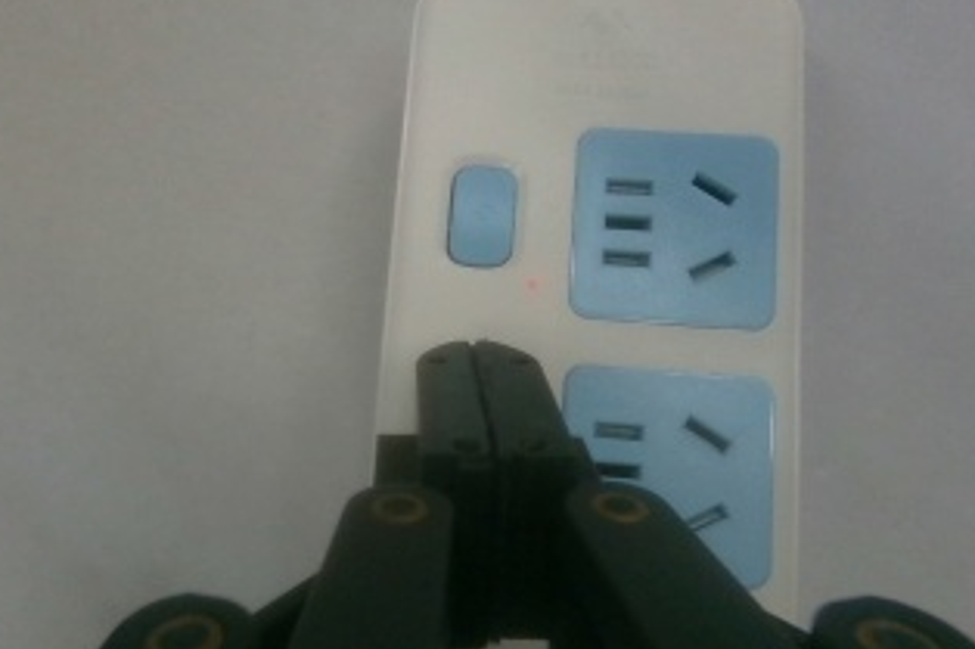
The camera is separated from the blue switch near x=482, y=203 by 11.8 cm.
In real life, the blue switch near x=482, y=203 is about 1.8 cm long.
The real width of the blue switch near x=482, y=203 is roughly 1.1 cm.
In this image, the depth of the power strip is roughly 11.5 cm.
